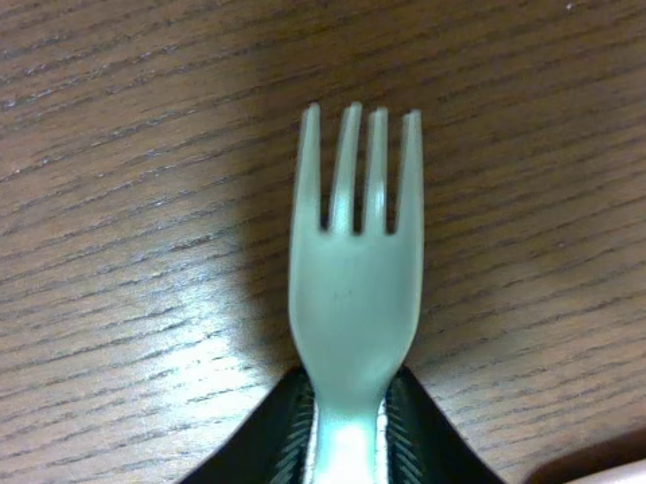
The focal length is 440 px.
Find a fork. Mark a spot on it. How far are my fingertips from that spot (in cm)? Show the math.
Where the fingertips would meet: pixel (346, 400), depth ≈ 9.5 cm
Fork: pixel (355, 270), depth ≈ 8.8 cm
Forward = object depth − fingertip depth = 8.8 − 9.5 = -0.7 cm
Right of the fingertips ≈ 0.2 cm
Down from the fingertips ≈ -2.9 cm
Total distance = √(forward² + right² + down²) = √((-0.7)² + 0.2² + (-2.9)²) = 3.0 cm
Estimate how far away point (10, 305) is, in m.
0.093
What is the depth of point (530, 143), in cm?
8.2
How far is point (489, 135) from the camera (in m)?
0.082
